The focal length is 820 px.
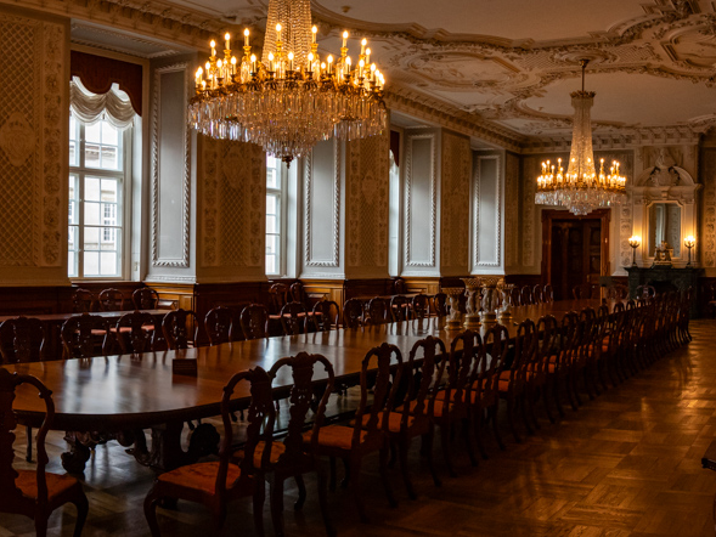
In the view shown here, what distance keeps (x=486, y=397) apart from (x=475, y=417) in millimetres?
187

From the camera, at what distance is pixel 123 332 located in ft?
25.1

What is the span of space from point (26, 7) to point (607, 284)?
1331cm

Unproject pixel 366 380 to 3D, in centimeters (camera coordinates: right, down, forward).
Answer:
(4, 51, 378)

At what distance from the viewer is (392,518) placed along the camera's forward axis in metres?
3.77

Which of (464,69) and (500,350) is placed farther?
(464,69)

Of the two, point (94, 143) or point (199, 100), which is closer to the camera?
point (199, 100)

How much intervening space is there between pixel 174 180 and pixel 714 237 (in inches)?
475

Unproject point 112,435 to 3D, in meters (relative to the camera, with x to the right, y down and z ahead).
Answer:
(-1.26, 0.86, 4.12)

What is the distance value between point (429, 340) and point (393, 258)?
1047 centimetres

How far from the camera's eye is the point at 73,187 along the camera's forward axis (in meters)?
9.17

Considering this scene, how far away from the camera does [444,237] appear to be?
48.3ft

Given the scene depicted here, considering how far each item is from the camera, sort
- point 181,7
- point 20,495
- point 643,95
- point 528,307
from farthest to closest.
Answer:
point 643,95 → point 528,307 → point 181,7 → point 20,495

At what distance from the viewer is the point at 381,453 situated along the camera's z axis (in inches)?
157

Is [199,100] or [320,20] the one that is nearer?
[199,100]

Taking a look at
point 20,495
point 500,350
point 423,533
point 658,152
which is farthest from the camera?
point 658,152

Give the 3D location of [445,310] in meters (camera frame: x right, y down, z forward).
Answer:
(1.04, 0.50, 10.03)

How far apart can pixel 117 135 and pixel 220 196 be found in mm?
1556

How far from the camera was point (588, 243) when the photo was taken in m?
18.2

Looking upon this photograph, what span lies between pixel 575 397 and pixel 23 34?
5.84 meters

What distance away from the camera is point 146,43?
28.8ft

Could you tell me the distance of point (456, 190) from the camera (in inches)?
603

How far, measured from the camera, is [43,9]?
7.44 metres
